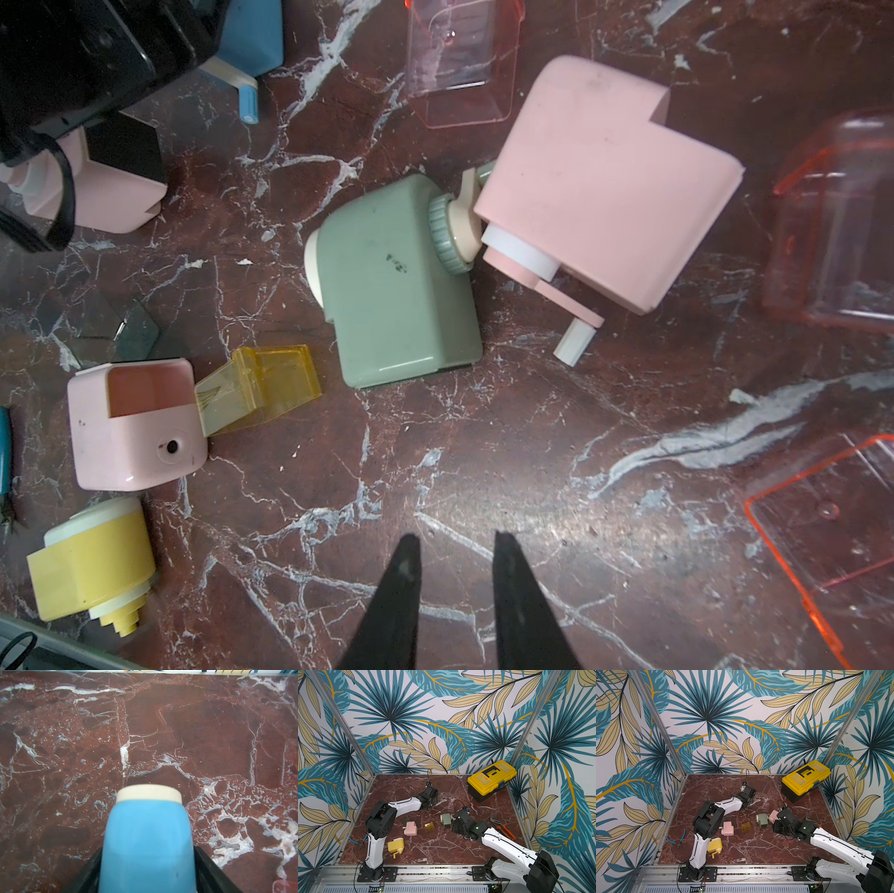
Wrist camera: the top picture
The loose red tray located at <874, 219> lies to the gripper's right.
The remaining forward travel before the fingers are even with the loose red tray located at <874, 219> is 1.9 inches.
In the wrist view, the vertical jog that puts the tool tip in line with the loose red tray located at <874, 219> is 2.6 inches up.
